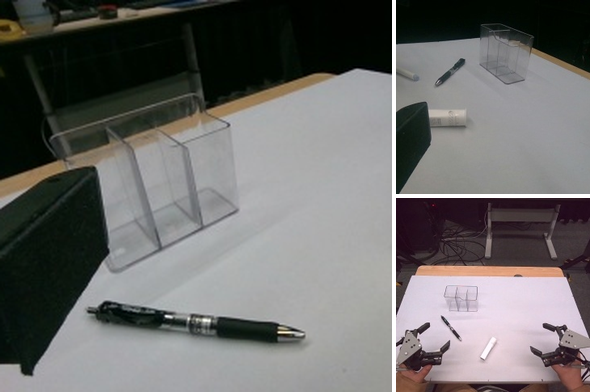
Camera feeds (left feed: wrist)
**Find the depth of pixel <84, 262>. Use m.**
It's roughly 0.089 m from the lens.

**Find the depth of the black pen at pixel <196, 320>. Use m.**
It's roughly 0.230 m from the lens.

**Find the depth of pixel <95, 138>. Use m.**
It's roughly 0.300 m from the lens.

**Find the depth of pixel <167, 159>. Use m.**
It's roughly 0.277 m from the lens.

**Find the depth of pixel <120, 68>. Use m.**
It's roughly 2.118 m from the lens.

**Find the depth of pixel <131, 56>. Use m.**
It's roughly 2.119 m from the lens.

